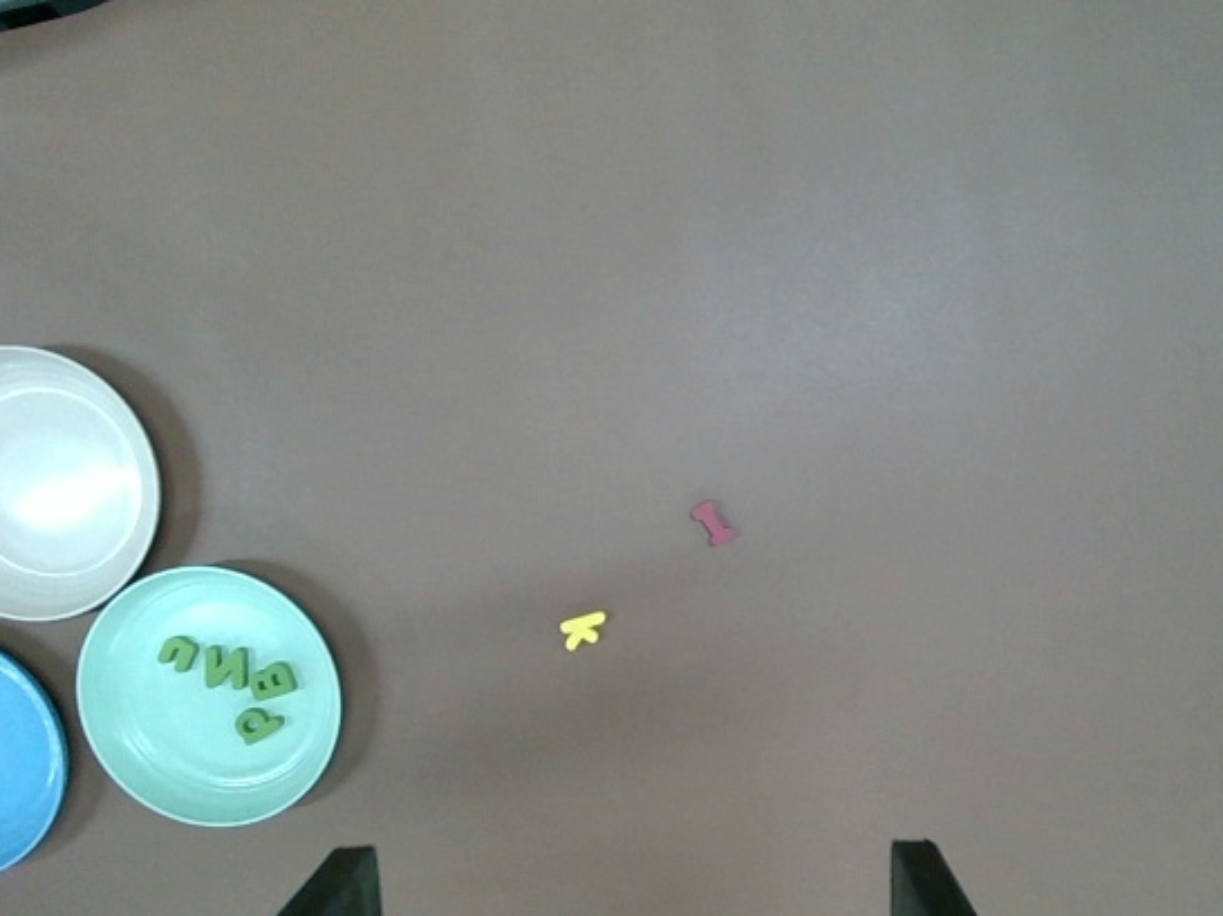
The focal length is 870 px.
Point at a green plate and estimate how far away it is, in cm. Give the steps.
Location: (209, 693)
Endpoints: (77, 696), (339, 696)
Apparent size = 339 - 77 = 262 px
Physical size ≈ 19.8 cm
Depth = focal length · physical size / apparent size = 870 · 19.8 / 262 = 65.7 cm
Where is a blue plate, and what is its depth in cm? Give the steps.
Location: (21, 749)
Endpoints: (20, 666), (20, 858)
Apparent size = 858 - 666 = 192 px
Physical size ≈ 14.8 cm
Depth = focal length · physical size / apparent size = 870 · 14.8 / 192 = 67.1 cm
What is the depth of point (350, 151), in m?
0.61
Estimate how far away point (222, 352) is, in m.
0.63
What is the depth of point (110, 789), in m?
0.68
